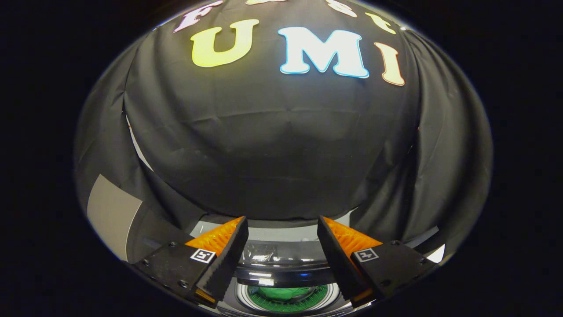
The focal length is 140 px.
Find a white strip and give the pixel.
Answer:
[436,255]

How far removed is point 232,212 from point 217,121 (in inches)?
28.03

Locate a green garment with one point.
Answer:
(283, 293)

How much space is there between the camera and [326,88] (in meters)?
0.471

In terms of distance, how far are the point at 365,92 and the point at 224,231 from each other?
2.241 feet

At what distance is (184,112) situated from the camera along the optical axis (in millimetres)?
489

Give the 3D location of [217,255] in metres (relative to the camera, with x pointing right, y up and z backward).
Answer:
(-0.046, -0.073, -0.067)

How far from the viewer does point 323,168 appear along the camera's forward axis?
0.705 meters

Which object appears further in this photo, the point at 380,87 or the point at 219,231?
the point at 380,87

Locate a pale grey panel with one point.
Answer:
[110, 211]

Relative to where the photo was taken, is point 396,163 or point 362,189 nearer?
point 396,163

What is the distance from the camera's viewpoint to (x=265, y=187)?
760 millimetres

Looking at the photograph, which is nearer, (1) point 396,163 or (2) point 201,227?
(1) point 396,163

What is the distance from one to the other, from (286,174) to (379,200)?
0.731 m

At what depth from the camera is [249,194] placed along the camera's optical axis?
0.790 m

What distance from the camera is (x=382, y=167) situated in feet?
2.552

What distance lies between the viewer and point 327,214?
98.2cm

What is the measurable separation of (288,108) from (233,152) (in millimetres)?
334

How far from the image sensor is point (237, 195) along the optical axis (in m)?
0.790

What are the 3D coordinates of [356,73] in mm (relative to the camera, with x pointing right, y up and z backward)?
(298, 421, -416)

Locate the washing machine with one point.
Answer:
(281, 264)
